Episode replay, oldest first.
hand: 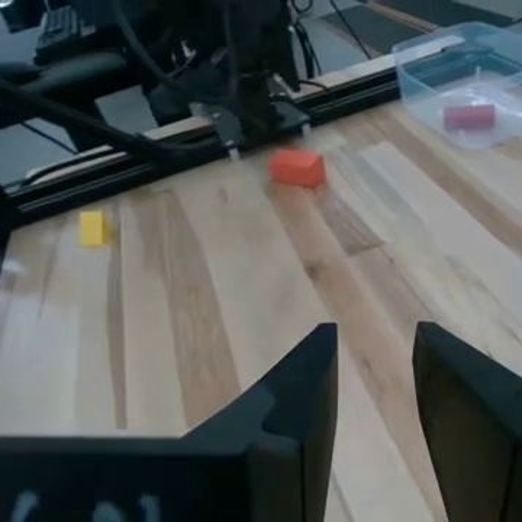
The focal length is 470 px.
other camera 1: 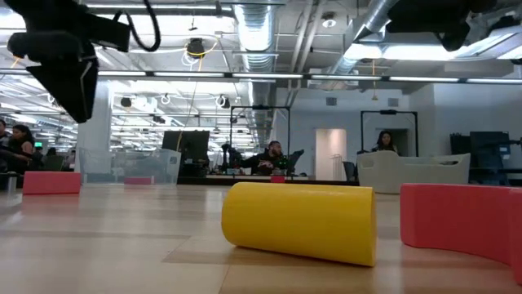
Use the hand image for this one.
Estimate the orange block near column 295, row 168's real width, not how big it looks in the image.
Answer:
1.7 inches
